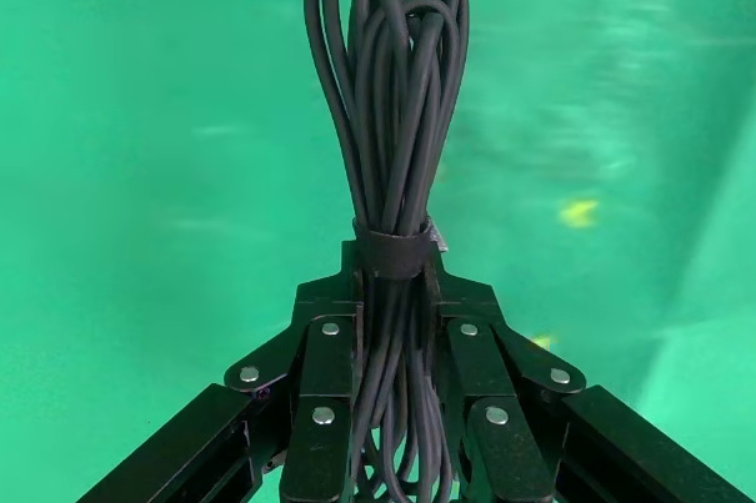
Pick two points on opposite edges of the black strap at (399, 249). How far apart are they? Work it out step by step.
True span ~ 1.9 cm
Edges: (359, 251), (432, 249)
Apparent span = sqrt((432 - 359)**2 + (251 - 249)**2) = 73 px
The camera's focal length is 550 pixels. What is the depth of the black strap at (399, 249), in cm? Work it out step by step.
Distance = focal length * true span / apparent span = 550 * 1.9 / 73 = 14.3 cm
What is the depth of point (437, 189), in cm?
22.4
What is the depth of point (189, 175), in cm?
23.6
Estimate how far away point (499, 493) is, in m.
0.078
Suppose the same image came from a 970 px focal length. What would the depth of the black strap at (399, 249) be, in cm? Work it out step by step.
Distance = focal length * true span / apparent span = 970 * 1.9 / 73 = 25.2 cm
